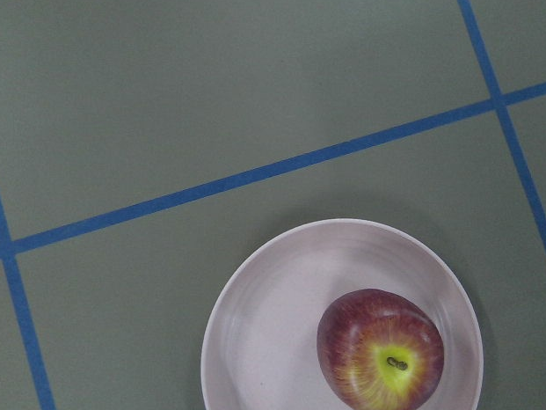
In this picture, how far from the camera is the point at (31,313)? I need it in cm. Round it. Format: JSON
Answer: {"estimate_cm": 29}
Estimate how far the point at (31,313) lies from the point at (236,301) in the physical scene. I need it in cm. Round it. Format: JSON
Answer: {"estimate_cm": 15}
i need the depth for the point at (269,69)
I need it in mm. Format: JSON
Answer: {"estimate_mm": 324}
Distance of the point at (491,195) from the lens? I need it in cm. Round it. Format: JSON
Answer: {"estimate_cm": 33}
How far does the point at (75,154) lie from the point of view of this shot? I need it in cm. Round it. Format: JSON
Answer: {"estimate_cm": 31}
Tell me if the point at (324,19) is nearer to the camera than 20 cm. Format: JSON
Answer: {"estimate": false}
